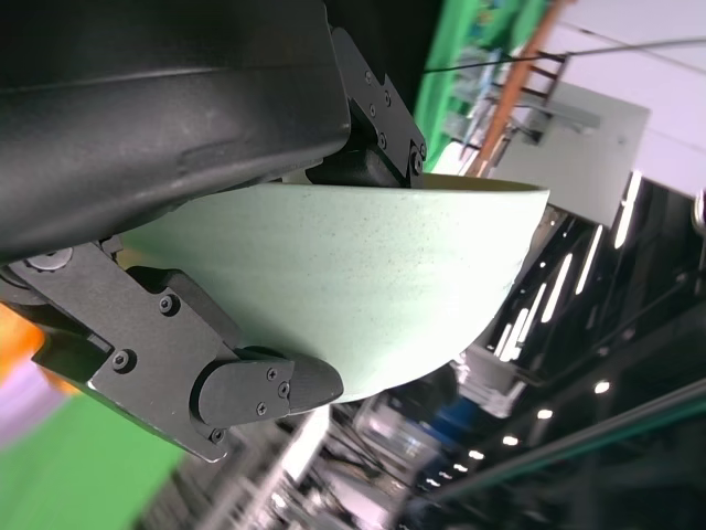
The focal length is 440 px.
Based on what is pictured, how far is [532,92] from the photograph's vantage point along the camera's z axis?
1071 millimetres

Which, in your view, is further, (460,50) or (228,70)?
(460,50)

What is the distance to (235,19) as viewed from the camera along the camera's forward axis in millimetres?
75

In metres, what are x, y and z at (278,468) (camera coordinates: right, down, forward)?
(-0.314, 0.778, 1.643)

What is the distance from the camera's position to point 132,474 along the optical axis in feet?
1.98

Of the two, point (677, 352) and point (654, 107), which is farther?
point (677, 352)

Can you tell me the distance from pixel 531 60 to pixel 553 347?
17.135 feet

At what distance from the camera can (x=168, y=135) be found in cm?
6.6

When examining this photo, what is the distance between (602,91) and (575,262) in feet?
13.47

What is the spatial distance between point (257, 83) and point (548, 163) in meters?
1.27

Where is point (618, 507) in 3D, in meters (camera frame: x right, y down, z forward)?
(2.311, 2.169, 3.818)

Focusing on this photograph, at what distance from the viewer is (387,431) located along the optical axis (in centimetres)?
524.9

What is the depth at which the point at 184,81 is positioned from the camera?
0.07 metres

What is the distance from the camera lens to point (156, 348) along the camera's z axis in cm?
8.7

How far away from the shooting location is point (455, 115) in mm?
880

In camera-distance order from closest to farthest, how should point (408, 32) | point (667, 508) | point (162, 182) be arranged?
point (162, 182) → point (408, 32) → point (667, 508)

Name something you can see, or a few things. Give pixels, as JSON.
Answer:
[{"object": "bowl", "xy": [364, 277]}]

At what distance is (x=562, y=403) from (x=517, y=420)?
685 millimetres
